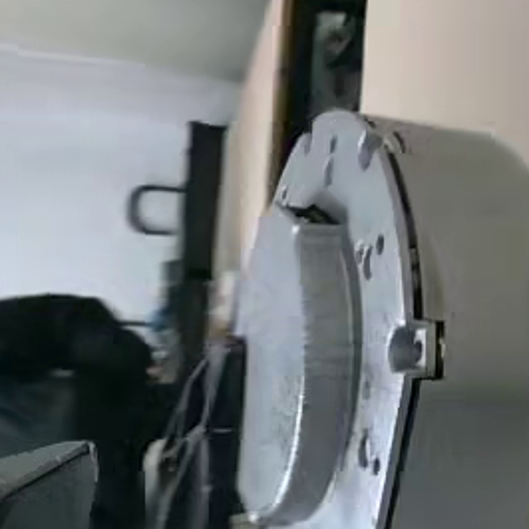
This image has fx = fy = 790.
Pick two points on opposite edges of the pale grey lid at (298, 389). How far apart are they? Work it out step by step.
Actual size ≈ 4.9 cm
Edge pixels: (298, 215), (298, 522)
Apparent size = 522 - 215 = 307 px
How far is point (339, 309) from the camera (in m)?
0.114
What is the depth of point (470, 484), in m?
0.102
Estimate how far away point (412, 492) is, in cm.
10.1
